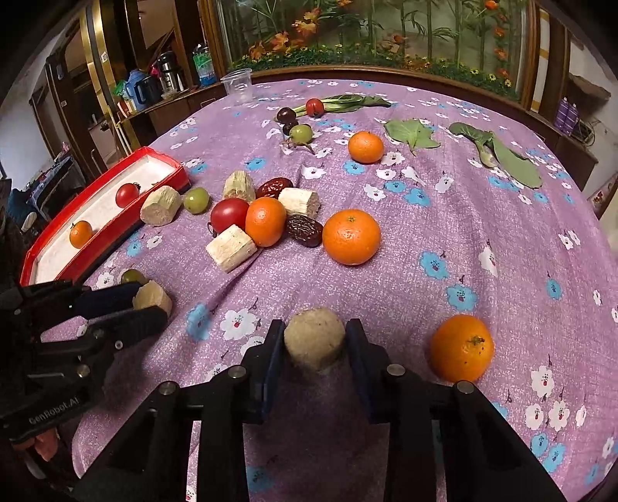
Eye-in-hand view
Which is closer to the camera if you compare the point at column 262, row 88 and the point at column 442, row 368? the point at column 442, row 368
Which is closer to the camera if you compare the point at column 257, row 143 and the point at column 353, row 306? the point at column 353, row 306
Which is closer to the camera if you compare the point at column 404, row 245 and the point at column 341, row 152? the point at column 404, row 245
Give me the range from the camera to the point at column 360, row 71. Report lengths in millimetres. 893 mm
